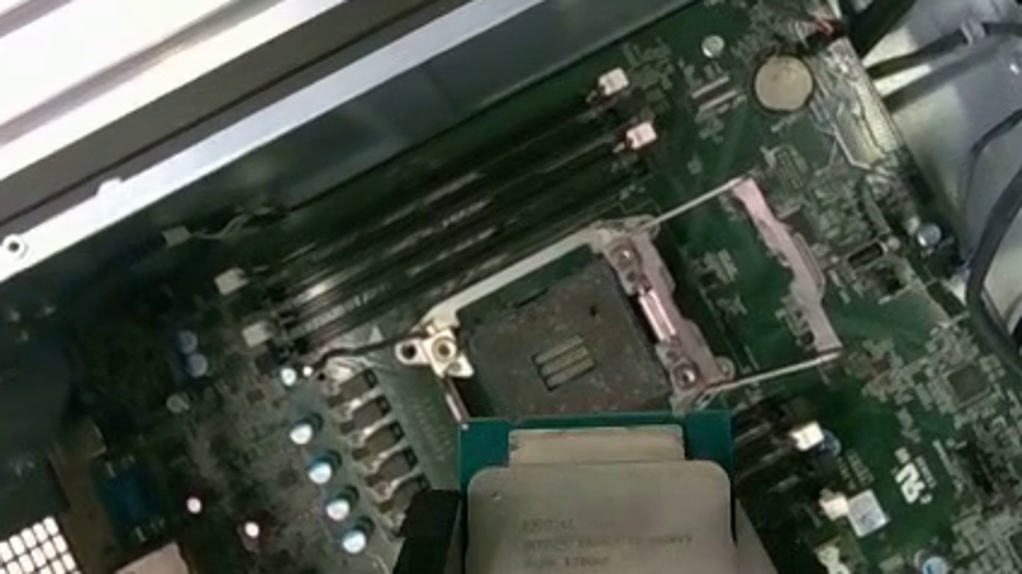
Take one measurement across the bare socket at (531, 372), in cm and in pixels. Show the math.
True span: about 6.6 cm
Edge pixels: (471, 403), (642, 318)
Span in pixels = sqrt((642 - 471)^2 + (403 - 318)^2) = 191 px
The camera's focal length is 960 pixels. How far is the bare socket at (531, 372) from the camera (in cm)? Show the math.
Depth = focal length * true span / span in pixels = 960 * 6.6 / 191 = 33.2 cm
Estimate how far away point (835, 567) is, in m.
0.327
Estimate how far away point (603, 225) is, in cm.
33.5
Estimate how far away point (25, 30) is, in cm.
37.4
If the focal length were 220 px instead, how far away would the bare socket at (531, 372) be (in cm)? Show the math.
Depth = focal length * true span / span in pixels = 220 * 6.6 / 191 = 7.6 cm
